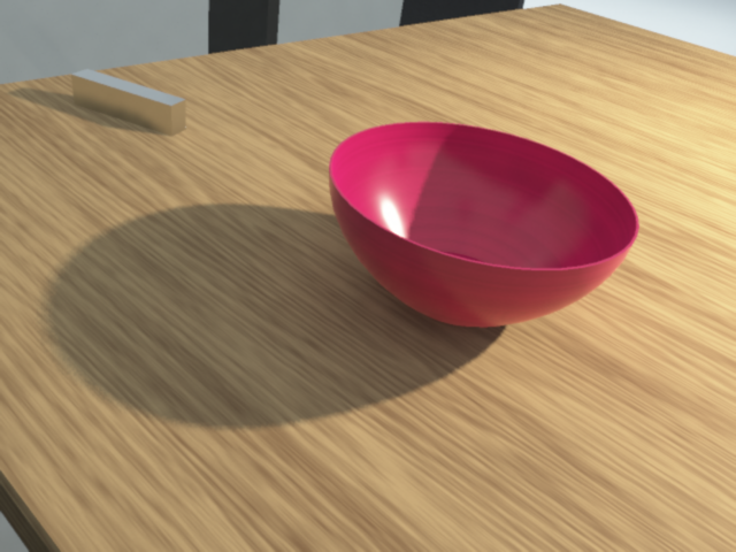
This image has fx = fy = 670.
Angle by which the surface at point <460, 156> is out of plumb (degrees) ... 21 deg
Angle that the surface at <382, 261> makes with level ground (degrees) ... 69 deg
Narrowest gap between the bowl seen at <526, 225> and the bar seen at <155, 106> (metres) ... 0.171 m
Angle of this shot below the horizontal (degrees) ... 34 deg
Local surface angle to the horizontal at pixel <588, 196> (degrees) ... 75 deg
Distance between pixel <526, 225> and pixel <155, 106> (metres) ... 0.272 m
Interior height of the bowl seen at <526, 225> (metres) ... 0.064 m
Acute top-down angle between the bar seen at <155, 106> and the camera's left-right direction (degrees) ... 23 deg
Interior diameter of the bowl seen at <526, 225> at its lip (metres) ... 0.152 m
